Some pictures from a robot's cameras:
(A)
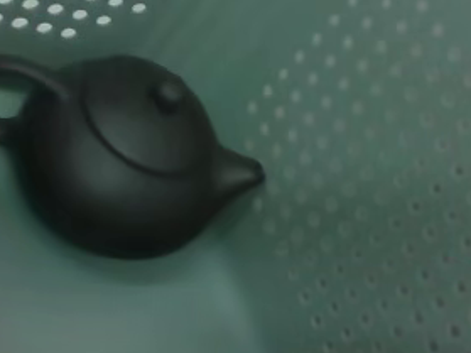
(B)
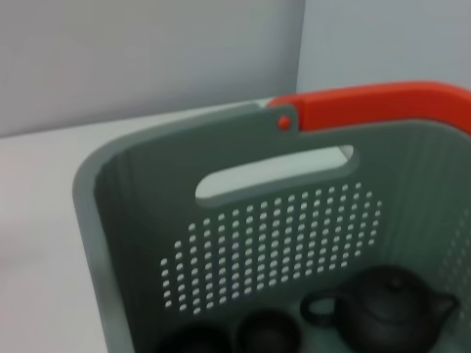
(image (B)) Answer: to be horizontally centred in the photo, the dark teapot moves left.
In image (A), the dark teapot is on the left.
